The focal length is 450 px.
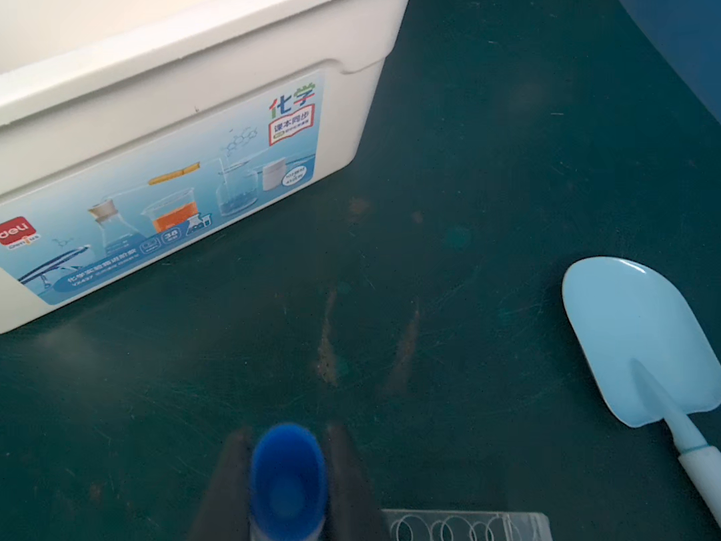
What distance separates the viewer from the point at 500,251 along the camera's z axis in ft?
1.066

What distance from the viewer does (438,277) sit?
1.017 feet

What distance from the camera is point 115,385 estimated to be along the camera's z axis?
0.252m

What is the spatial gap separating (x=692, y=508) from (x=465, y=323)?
0.128m

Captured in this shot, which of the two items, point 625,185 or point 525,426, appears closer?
point 525,426

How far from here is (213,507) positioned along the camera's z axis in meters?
0.070

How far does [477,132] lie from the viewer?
1.204 ft

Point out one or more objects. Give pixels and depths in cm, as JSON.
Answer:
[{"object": "test tube", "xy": [288, 519], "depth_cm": 7.4}]

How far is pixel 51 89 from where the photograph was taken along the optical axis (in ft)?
0.407

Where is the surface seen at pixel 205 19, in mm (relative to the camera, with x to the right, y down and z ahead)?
(-55, -84, 142)

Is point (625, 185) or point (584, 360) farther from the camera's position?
point (625, 185)

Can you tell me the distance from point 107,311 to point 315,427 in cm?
14.3

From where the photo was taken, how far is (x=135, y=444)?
0.795 feet

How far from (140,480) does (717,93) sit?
21.25 inches

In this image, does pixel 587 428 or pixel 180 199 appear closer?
pixel 180 199

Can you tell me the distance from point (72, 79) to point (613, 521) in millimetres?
309

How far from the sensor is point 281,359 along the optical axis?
27.3cm

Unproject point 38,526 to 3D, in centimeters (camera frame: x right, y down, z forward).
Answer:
(-16.3, 12.0, 22.1)
